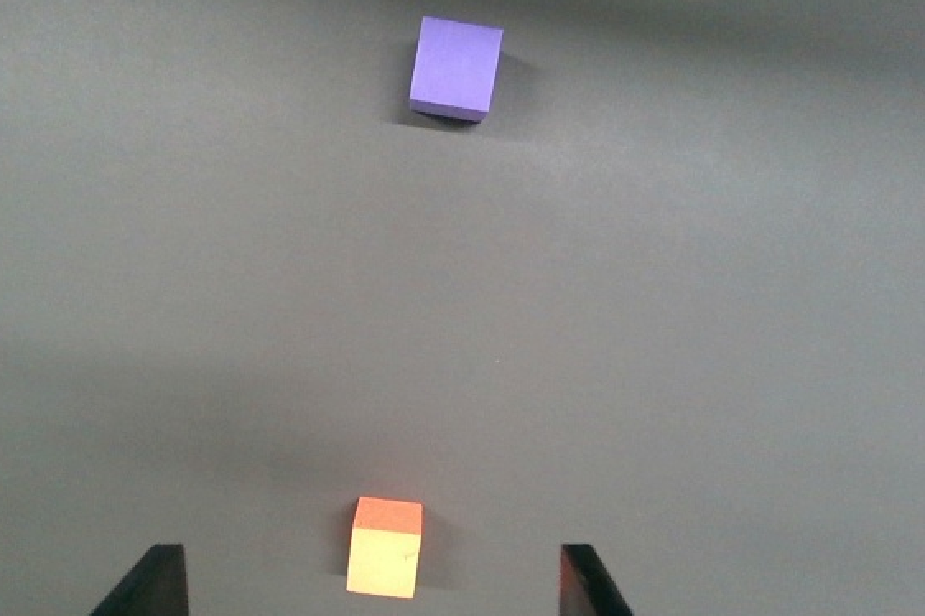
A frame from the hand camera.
I need the width of the purple block. Reply in plain English.
The span of the purple block from edge to edge is 6.2 centimeters.
Depth reading at the purple block? Reply in plain English.
Seen from the camera, the purple block lies at a depth of 48.7 centimeters.
